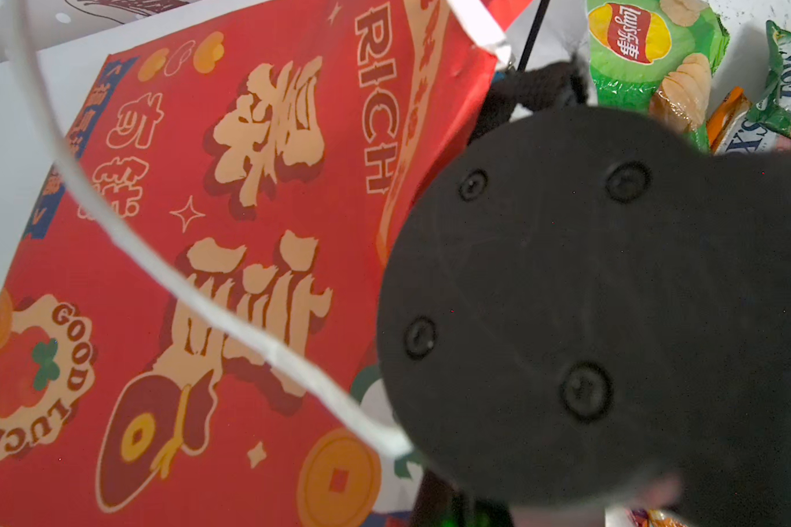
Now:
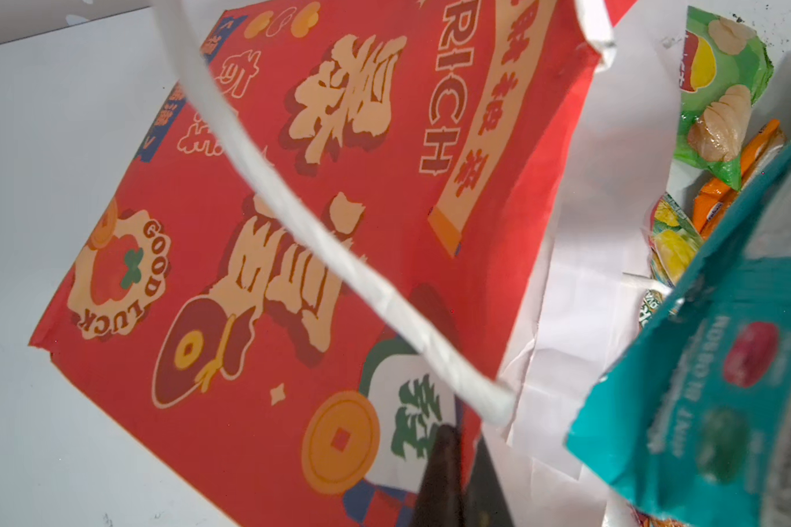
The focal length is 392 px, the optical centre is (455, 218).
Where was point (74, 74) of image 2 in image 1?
[12, 106]
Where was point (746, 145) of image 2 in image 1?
[711, 113]
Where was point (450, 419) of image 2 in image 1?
moved
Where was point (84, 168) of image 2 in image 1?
[21, 199]
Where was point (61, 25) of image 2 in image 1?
[1, 61]
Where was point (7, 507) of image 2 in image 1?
out of view
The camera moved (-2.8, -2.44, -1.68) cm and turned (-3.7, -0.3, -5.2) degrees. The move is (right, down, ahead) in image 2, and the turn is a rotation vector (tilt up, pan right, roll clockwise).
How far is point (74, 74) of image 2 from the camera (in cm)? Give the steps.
Same point in image 1: (12, 106)
Lens distortion: small, but non-square pixels can throw off triangulation
Depth by eye ~ 33.5 cm
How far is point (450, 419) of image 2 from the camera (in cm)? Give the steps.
Same point in image 1: it moved, so can't triangulate
Depth by eye ~ 8.7 cm
